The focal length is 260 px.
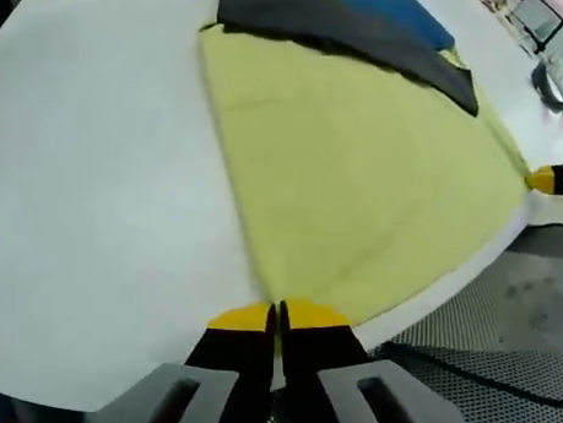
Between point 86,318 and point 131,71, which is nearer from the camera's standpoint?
point 86,318

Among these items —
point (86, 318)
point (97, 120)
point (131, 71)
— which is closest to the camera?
point (86, 318)

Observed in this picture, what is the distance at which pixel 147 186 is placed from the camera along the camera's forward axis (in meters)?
0.154

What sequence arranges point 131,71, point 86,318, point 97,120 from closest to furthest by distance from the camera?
point 86,318, point 97,120, point 131,71

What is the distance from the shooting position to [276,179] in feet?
0.519

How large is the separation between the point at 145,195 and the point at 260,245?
0.266 ft

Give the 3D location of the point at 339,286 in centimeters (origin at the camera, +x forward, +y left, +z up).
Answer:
(14.4, -3.3, -4.4)

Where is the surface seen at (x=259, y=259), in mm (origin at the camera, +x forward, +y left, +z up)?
(146, 12, -27)

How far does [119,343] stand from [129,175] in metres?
0.109

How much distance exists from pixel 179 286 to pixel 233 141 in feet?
0.317

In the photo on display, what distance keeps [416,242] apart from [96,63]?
332 mm

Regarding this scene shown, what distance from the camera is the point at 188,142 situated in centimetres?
17.2

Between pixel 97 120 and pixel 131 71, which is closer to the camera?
pixel 97 120

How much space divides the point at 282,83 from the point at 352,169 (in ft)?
0.261

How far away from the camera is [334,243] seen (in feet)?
0.494

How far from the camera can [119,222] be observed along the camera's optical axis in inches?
5.55

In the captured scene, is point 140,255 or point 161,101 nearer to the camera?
point 140,255

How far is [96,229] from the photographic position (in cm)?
13.5

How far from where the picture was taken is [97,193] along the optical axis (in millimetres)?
143

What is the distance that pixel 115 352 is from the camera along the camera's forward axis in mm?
112

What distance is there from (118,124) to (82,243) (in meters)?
0.095

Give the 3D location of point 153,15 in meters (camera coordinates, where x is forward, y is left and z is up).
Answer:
(0.220, 0.157, 0.233)

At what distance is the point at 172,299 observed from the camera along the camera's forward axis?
0.133 m
